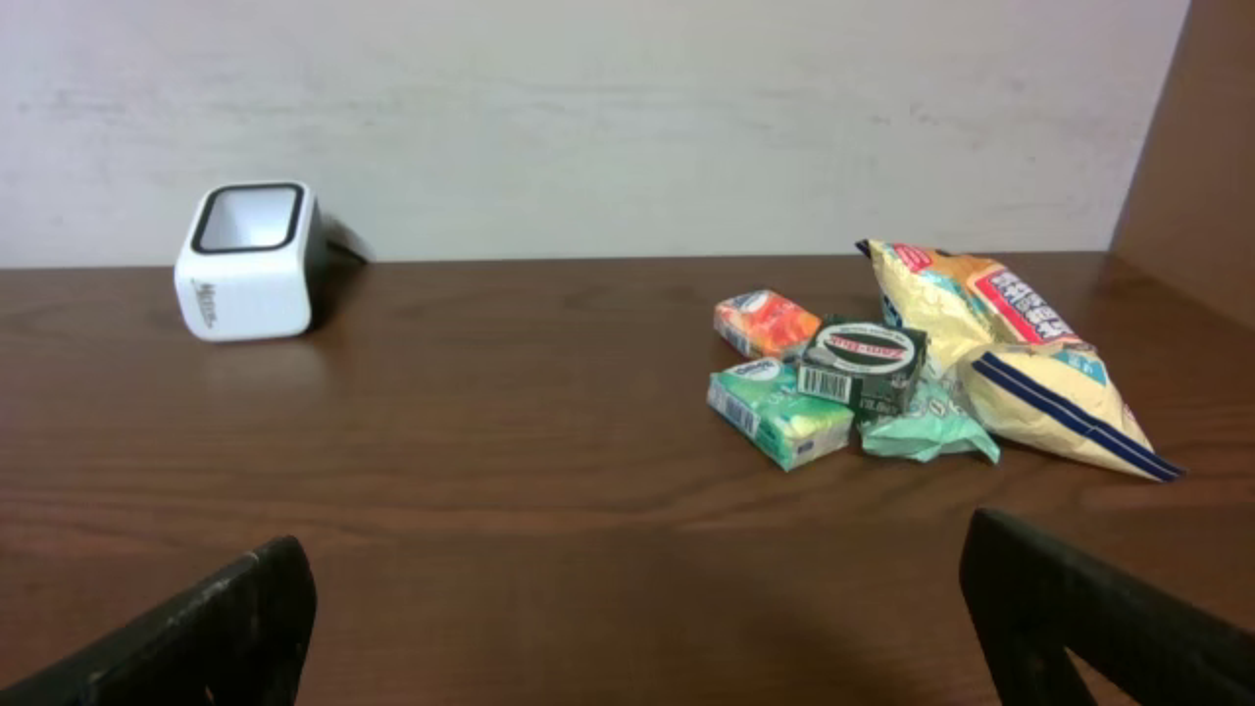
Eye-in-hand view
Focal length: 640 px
the green pack located at column 795, row 424 z-depth:
35.7cm
the yellow chip bag major axis length:
19.4cm
